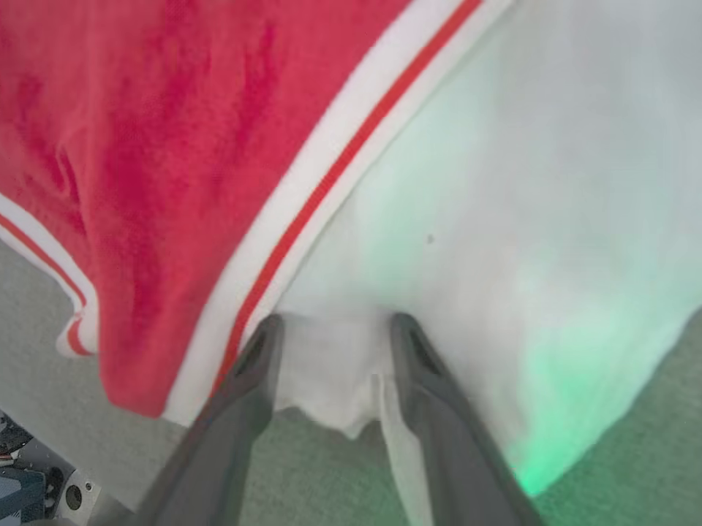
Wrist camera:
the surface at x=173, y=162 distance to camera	103 millimetres
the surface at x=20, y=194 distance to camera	124 millimetres
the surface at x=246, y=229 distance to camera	101 millimetres
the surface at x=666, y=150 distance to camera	75 millimetres
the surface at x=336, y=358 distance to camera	100 millimetres
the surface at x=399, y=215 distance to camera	92 millimetres
